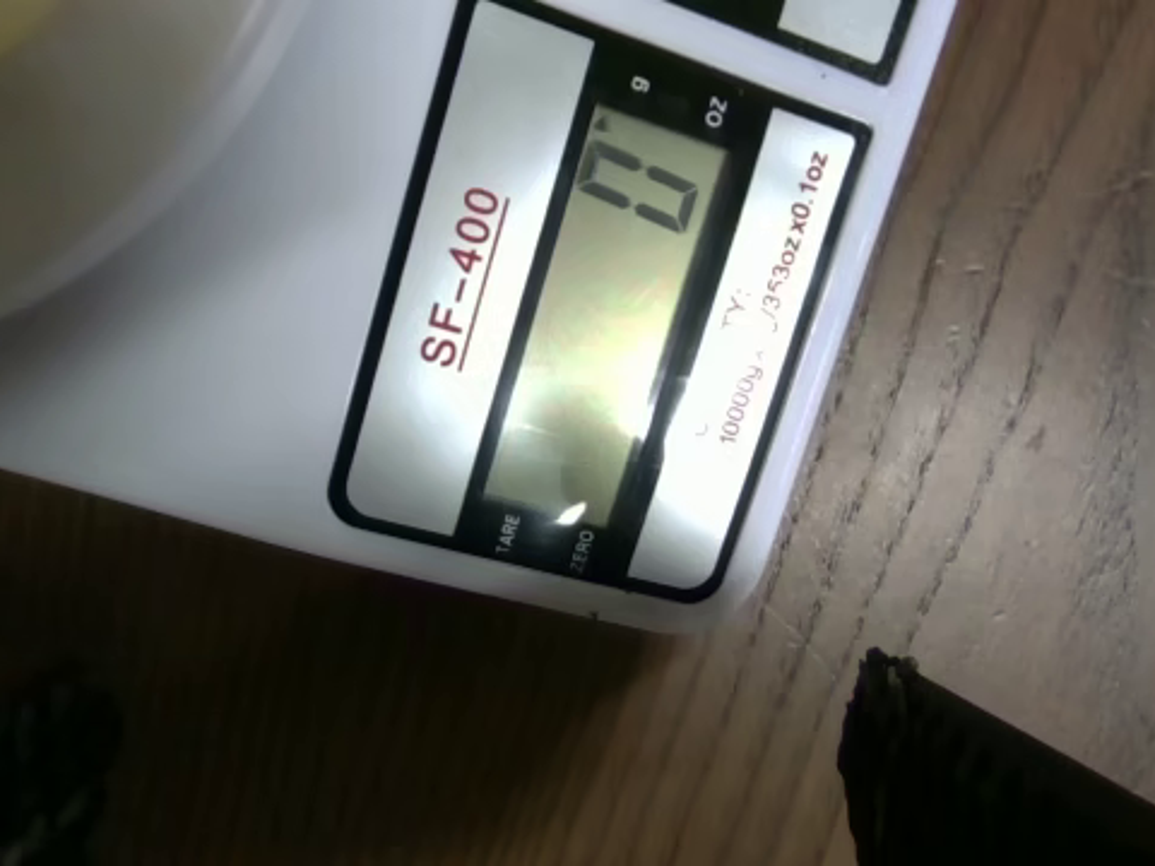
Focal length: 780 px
How long is the display at pixel [646, 179] in reality? -> Best guess, 2.0 in.
How broad is the display at pixel [646, 179]? -> roughly 0.7 in
Say the depth of the display at pixel [646, 179]. -> Estimated at 3.9 in.
depth of the white scale at pixel [443, 362] -> 3.9 in from the camera.
